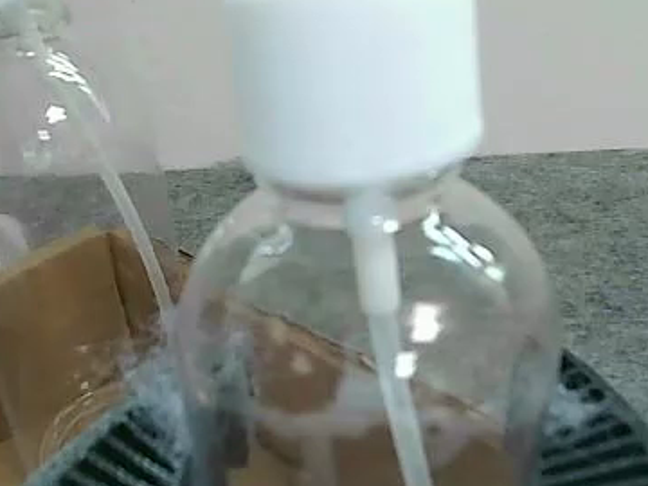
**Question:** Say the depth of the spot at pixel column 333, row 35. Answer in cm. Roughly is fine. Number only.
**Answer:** 7

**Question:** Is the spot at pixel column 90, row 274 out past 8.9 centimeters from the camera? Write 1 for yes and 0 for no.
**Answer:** 1

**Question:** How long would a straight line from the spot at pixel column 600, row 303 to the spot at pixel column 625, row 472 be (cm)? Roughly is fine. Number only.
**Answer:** 14

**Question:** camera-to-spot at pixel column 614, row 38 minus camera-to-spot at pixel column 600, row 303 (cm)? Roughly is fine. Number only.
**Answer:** 6

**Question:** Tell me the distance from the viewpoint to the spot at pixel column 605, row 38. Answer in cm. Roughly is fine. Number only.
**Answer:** 28

